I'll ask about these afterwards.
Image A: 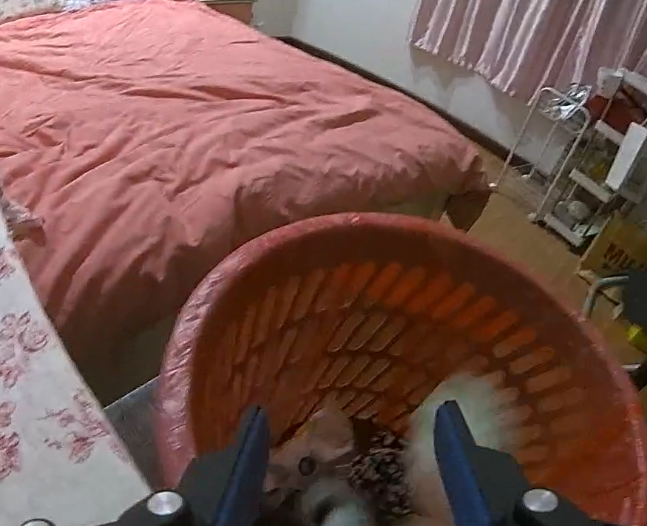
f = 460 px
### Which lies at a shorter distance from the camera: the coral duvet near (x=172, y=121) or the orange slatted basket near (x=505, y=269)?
Closer: the orange slatted basket

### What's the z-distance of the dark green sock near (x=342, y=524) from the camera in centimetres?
Its depth is about 28.9 cm.

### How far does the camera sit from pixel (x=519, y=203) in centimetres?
It's roughly 197.9 cm from the lens.

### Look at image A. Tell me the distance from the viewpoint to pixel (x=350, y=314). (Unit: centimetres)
Approximately 34.0 cm.

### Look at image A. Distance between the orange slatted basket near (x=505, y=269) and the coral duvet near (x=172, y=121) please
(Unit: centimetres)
About 78.6 cm.

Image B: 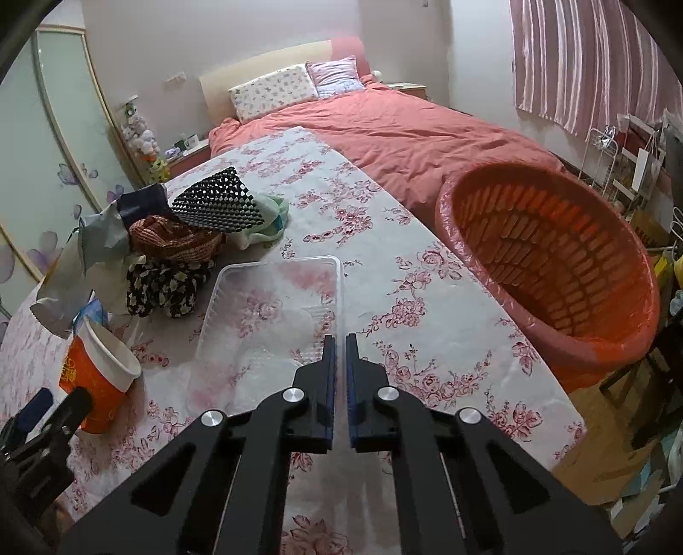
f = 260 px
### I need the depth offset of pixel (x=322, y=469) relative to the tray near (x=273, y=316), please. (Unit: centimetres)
About -6.4 cm.

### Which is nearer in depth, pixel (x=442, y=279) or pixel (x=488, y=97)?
The closer one is pixel (x=442, y=279).

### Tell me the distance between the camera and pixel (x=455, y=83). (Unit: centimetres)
Looks like 224.5 cm.

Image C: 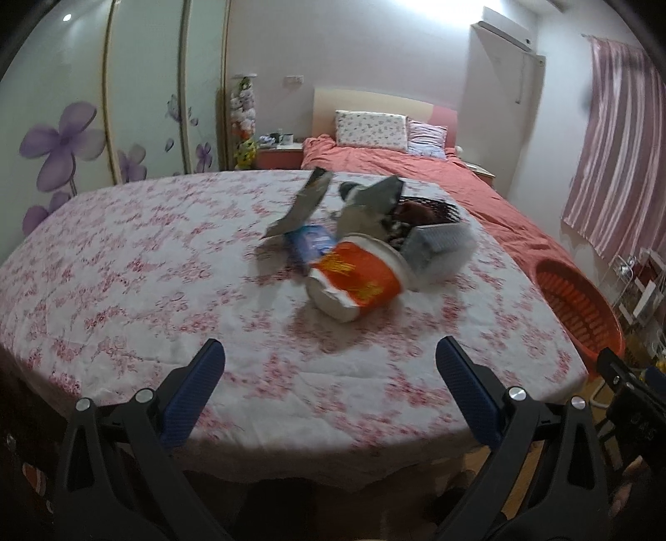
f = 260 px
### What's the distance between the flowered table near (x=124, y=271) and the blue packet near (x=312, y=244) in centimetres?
I'd say 25.9 cm.

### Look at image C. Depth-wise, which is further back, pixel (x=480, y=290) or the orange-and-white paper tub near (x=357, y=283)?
Probably pixel (x=480, y=290).

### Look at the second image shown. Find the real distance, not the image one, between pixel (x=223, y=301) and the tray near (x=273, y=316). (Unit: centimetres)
Around 4.5 cm.

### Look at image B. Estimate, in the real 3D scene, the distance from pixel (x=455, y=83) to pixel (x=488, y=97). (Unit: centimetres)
Roughly 51.6 cm.

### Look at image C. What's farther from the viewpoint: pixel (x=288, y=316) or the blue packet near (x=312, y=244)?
The blue packet near (x=312, y=244).

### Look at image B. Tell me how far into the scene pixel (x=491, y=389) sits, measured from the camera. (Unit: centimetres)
Somewhere near 11.1 cm.

